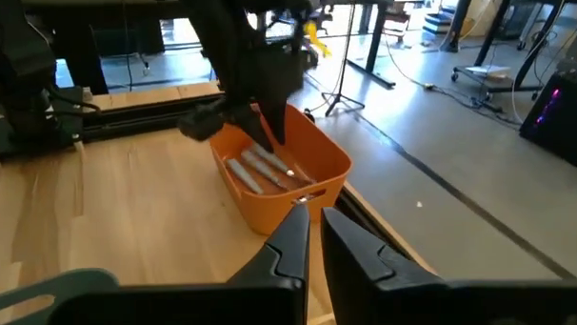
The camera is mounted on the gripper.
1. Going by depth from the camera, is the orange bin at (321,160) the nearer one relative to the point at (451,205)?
yes
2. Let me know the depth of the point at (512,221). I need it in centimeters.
161.5
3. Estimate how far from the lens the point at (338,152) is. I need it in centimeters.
39.4
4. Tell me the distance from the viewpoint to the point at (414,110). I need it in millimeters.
2614
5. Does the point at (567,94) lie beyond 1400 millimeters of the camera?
yes
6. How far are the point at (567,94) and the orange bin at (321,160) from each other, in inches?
97.4
